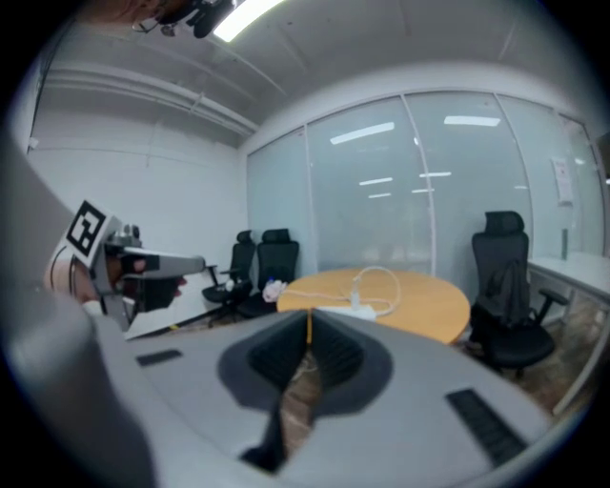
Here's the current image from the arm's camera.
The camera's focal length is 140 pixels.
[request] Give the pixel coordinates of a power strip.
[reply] (346, 309)
